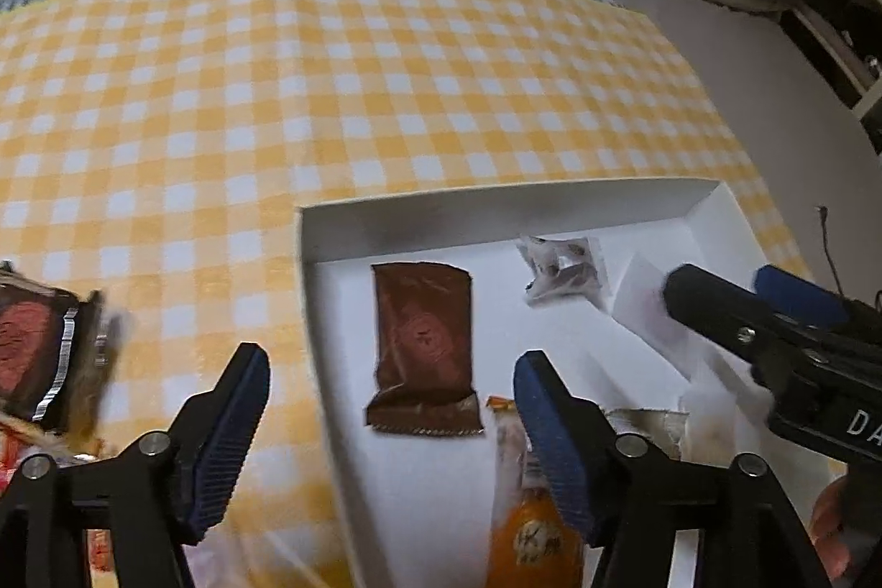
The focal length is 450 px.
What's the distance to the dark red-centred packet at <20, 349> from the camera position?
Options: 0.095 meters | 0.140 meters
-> 0.140 meters
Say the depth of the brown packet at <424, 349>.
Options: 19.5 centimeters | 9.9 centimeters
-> 19.5 centimeters
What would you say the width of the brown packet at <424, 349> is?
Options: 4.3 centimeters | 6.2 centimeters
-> 4.3 centimeters
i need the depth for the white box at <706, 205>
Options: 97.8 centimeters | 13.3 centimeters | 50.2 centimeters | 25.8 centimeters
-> 25.8 centimeters
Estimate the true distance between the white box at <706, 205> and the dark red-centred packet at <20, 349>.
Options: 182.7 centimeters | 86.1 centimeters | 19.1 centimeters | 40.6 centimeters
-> 40.6 centimeters
